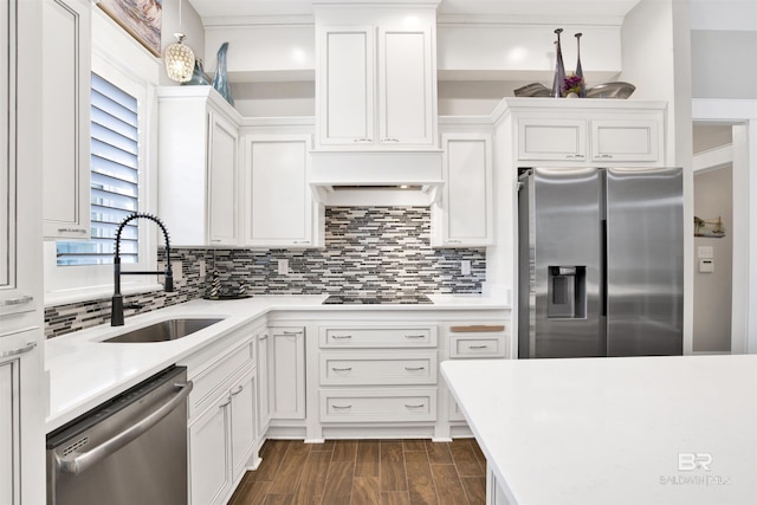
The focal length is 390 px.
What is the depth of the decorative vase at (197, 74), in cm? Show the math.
Endpoints: (181, 83), (211, 83)
Real span ≈ 19.0 cm
Span in pixels = 211 - 181 = 30 px
Distance = focal length × real span / span in pixels = 390 × 19.0 / 30 = 247.0 cm
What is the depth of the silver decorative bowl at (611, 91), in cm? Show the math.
Endpoints: (586, 89), (635, 90)
Real span ≈ 32.1 cm
Span in pixels = √((635 - 586)² + (90 - 89)²) = 49 px
Distance = focal length × real span / span in pixels = 390 × 32.1 / 49 = 255.5 cm
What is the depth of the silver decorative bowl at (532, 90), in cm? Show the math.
Endpoints: (513, 90), (552, 90)
Real span ≈ 25.8 cm
Span in pixels = 552 - 513 = 39 px
Distance = focal length × real span / span in pixels = 390 × 25.8 / 39 = 258.0 cm
